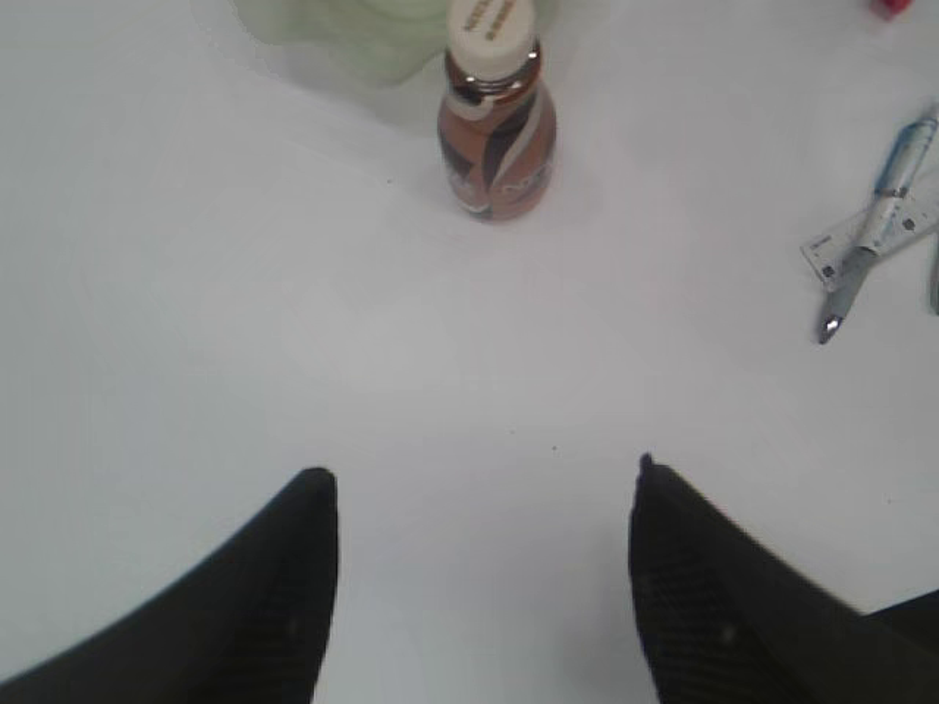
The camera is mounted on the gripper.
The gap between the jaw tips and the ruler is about 36.9 centimetres.
